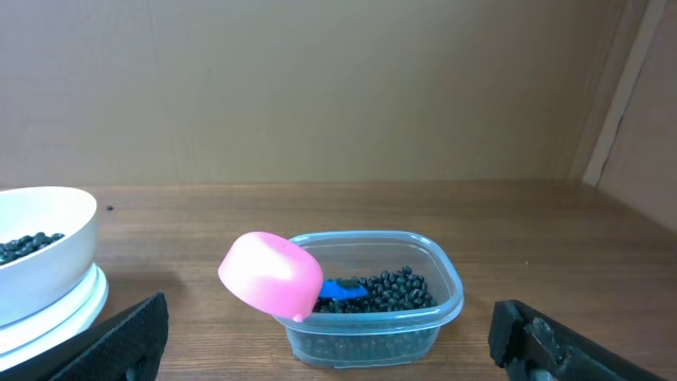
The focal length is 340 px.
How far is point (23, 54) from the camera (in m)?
0.524
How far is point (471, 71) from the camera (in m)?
0.574
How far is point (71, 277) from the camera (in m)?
0.300
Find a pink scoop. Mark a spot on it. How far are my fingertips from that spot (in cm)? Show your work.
Where the fingertips would meet: pixel (334, 316), depth ~ 9.5 cm
Pink scoop: pixel (271, 275), depth ~ 21.7 cm
Ahead = object depth - fingertip depth = 21.7 - 9.5 = 12.2 cm
Right of the fingertips ~ -4.0 cm
Down from the fingertips ~ 1.9 cm
Total distance = sqrt(ahead**2 + right**2 + down**2) = sqrt(12.2**2 + (-4.0)**2 + 1.9**2) = 13.0 cm
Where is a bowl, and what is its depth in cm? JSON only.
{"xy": [50, 210], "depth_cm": 36.8}
